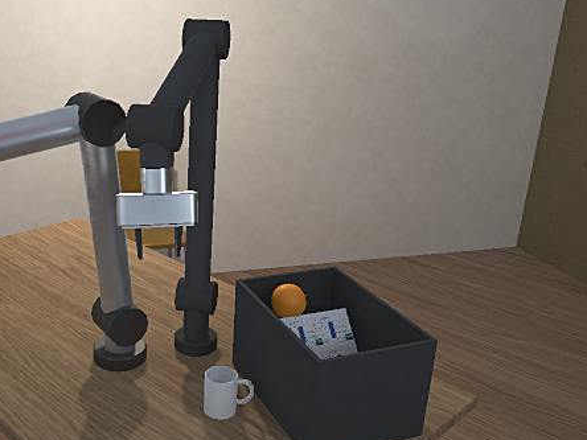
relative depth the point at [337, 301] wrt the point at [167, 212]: 0.41 metres.
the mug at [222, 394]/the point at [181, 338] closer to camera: The mug at [222, 394].
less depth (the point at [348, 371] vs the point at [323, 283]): The point at [348, 371].
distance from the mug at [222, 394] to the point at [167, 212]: 0.41 metres.
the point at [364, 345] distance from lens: 1.57 metres.
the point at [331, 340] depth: 1.53 metres.
